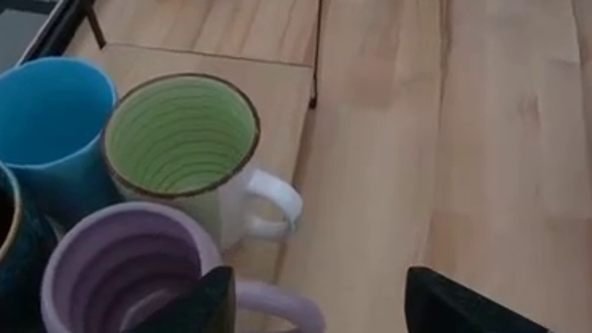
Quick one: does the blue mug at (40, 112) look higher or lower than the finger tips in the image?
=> Higher
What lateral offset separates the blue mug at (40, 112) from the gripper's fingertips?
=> 17.0 cm to the left
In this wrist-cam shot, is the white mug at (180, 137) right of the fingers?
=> No
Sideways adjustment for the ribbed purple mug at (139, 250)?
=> 8.8 cm to the left
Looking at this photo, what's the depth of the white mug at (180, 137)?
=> 32.2 cm
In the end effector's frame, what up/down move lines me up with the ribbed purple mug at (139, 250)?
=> 6.3 cm down
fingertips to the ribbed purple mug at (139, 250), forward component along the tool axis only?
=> 15.7 cm
